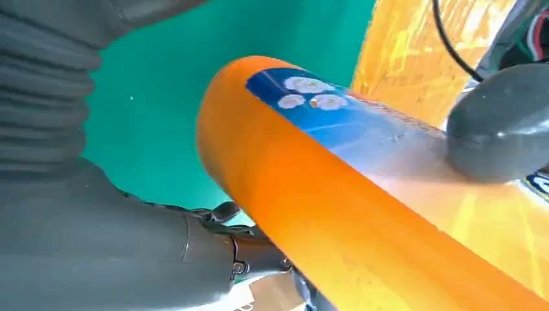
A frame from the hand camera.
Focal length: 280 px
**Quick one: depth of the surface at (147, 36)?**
11.3 inches

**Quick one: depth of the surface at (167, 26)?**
11.3 inches

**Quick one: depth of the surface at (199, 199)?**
19.3 inches

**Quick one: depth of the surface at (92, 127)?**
12.7 inches

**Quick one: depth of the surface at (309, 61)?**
15.4 inches

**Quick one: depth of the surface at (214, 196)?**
19.7 inches

